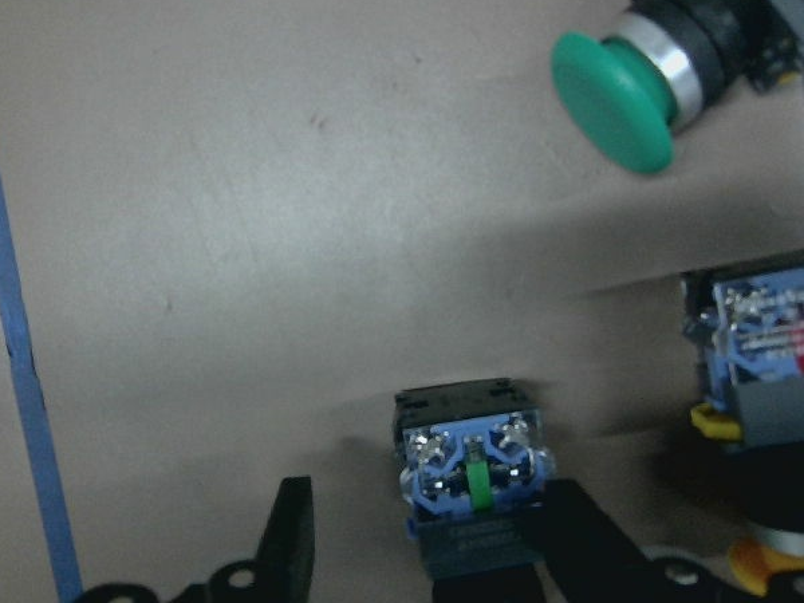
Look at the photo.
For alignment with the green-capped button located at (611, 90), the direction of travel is right.
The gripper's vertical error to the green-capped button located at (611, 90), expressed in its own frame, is four inches up.
